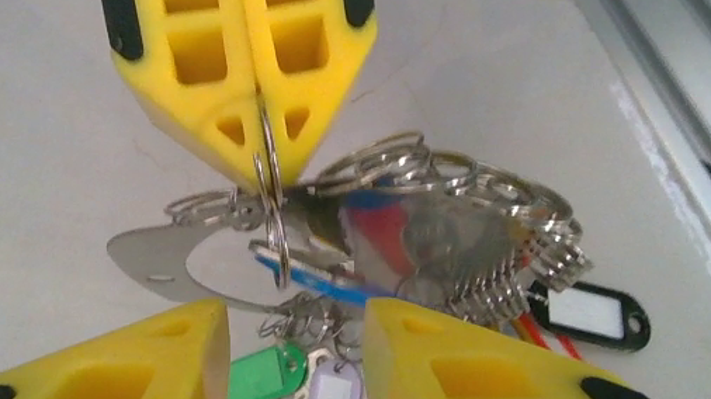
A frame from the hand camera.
Operator: Toward which side of the frame must the green tag @ x=263, y=375 be moved to get to the black-framed tag @ x=596, y=316? Say left or right.
Robot: Right.
Operator: Does pushing the gripper 20 cm ahead make its fingertips overshoot the black-framed tag @ x=596, y=316?
Robot: Yes.
